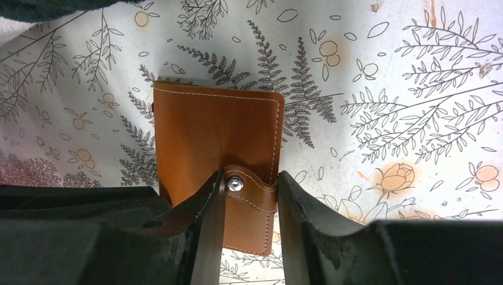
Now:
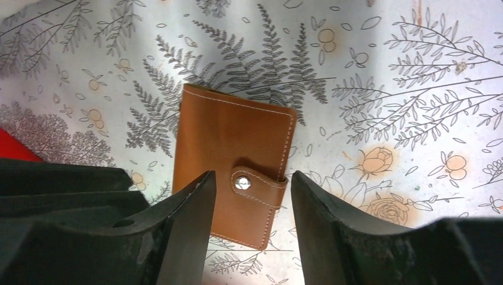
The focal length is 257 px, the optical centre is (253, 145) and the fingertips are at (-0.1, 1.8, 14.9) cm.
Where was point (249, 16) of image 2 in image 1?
[239, 35]
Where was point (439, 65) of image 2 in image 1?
[459, 69]
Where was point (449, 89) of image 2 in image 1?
[474, 95]
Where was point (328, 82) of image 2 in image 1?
[336, 99]
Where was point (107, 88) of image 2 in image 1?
[93, 125]
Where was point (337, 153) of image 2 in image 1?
[352, 174]
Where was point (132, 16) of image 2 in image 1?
[110, 47]
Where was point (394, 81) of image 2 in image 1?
[410, 91]
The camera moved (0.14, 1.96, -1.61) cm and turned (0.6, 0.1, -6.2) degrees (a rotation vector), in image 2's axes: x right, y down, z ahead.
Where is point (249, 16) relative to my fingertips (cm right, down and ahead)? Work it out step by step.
Same point in image 1: (239, 35)
Lens distortion: small
With the camera's turn undone = (239, 35) rotated by (-0.6, -0.1, 6.2) degrees = (250, 37)
Shift in y = 37 - 16 = 21 px
Pixels from centre = 37 - 145 = -108 px
Depth = (focal length · move down - pixels from centre · move ahead) / shift = (257 · 1.96 - (-108) · (-1.61)) / 21 = (503.72 - 173.88) / 21 = 329.84 / 21 = 15.7 cm
Right of the camera = (x - centre x) · depth / focal length = (249 - 253) · 15.7 / 257 = -0.2 cm
Down from the camera = (y - centre y) · depth / focal length = (16 - 145) · 15.7 / 257 = -7.9 cm
Offset = (right, down, depth) - fingertips = (-0.2, -7.9, 15.7) - (-0.1, 1.8, 14.9) = (-0.1, -9.7, 0.8) cm
Between the fingers? no
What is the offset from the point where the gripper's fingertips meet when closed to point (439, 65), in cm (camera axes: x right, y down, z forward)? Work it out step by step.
Same point in image 1: (459, 69)
Lens distortion: small
With the camera's turn undone = (459, 69) rotated by (-0.6, -0.1, 6.2) degrees = (465, 95)
Shift in y = 95 - 65 = 30 px
Pixels from centre = 95 - 145 = -50 px
Depth = (focal length · move down - pixels from centre · move ahead) / shift = (257 · 1.96 - (-50) · (-1.61)) / 30 = (503.72 - 80.5) / 30 = 423.22 / 30 = 14.1 cm
Right of the camera = (x - centre x) · depth / focal length = (439 - 253) · 14.1 / 257 = 10.2 cm
Down from the camera = (y - centre y) · depth / focal length = (65 - 145) · 14.1 / 257 = -4.4 cm
Offset = (right, down, depth) - fingertips = (10.2, -4.4, 14.1) - (-0.1, 1.8, 14.9) = (10.3, -6.2, -0.8) cm
Between the fingers? no
